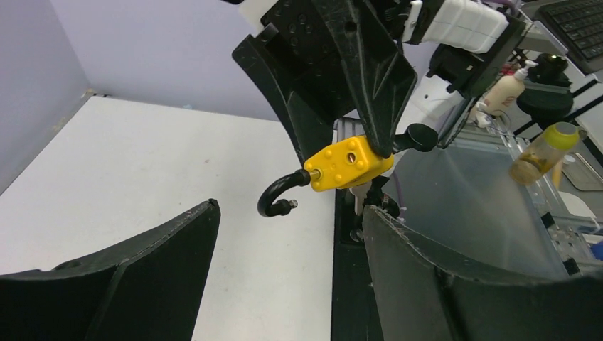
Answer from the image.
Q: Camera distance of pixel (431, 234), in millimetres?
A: 686 millimetres, roughly.
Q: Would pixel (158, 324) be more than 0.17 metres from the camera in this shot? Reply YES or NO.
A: NO
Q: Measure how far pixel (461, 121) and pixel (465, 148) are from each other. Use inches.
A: Roughly 4.5 inches.
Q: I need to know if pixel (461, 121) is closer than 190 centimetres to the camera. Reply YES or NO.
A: YES
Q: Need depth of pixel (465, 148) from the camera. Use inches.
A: Approximately 34.9 inches.
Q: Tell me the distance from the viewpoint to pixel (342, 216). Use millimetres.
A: The depth is 677 millimetres.
